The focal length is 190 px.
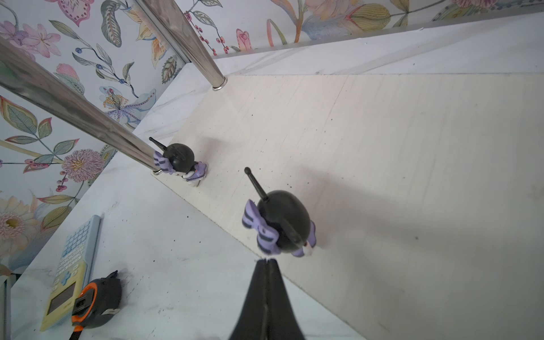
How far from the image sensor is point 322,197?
6.17 inches

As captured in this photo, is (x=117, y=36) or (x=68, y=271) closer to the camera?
(x=68, y=271)

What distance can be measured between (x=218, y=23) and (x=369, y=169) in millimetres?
551

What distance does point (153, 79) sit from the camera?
0.639 m

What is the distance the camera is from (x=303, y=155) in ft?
0.606

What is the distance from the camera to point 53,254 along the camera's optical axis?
425 mm

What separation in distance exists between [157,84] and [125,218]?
454 mm

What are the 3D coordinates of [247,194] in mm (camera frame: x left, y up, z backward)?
(17, -32, -192)

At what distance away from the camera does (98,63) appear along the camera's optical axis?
52.4 centimetres

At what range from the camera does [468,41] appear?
0.785 feet

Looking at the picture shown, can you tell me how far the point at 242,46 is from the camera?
54.2 cm

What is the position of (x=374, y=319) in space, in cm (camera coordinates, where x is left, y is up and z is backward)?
(-6.3, -8.6, -10.9)

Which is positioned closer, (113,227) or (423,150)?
(423,150)

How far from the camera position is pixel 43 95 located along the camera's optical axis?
0.593 ft

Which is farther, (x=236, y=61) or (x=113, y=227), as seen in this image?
(x=236, y=61)

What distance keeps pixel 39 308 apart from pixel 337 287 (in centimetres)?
54.8

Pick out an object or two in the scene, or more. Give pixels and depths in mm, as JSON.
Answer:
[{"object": "calculator", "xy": [70, 271], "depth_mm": 342}, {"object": "tape measure", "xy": [97, 303], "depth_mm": 255}]

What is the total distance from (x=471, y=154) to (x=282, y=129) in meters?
0.149
